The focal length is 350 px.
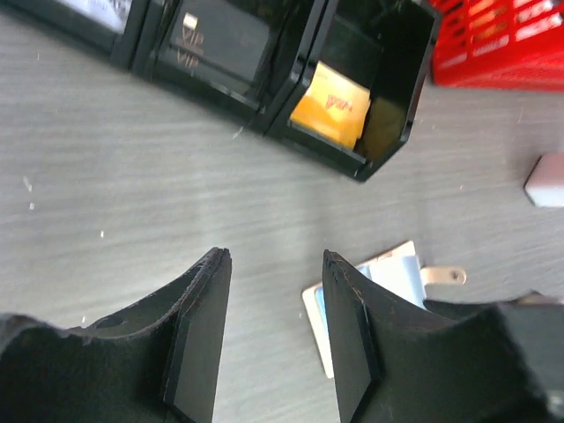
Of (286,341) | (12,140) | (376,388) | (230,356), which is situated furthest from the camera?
(286,341)

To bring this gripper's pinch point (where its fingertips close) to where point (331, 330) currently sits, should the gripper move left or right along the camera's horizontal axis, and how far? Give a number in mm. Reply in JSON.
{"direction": "right", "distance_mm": 20}

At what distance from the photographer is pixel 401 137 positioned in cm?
32.4

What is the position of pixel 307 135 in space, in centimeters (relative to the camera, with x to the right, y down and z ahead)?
(2.3, -7.2, 32.1)

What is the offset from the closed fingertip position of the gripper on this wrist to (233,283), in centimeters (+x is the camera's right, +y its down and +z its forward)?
(-4.6, 5.0, 19.1)

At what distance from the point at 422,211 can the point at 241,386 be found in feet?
0.97

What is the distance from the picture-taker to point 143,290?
307mm

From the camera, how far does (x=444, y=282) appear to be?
0.43 metres

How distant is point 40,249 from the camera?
0.906 ft

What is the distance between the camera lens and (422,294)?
1.345ft

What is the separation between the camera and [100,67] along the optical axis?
291 mm

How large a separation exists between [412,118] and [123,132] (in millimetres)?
264

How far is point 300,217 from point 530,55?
26.5 centimetres

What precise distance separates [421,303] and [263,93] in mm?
297

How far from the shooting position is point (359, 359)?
3.18 inches

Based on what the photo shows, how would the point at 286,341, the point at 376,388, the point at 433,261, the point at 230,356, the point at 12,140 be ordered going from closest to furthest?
the point at 376,388
the point at 12,140
the point at 230,356
the point at 286,341
the point at 433,261

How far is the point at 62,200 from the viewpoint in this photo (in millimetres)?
282

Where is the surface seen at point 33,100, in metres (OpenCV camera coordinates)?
(-0.199, -0.090, 0.273)

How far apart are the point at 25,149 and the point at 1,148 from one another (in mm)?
16

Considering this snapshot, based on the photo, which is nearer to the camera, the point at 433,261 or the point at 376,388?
the point at 376,388

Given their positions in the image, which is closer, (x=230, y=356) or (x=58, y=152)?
(x=58, y=152)

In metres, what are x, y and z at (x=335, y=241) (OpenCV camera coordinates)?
(0.058, 0.031, 0.386)

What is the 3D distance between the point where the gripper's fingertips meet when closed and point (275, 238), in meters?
0.21

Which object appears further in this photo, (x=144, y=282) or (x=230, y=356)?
(x=230, y=356)

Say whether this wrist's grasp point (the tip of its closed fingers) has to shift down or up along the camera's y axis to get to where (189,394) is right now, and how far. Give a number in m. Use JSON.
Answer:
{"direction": "down", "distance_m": 0.025}

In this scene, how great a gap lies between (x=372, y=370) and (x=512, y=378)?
0.130ft

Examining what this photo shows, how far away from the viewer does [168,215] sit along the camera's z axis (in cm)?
31.5
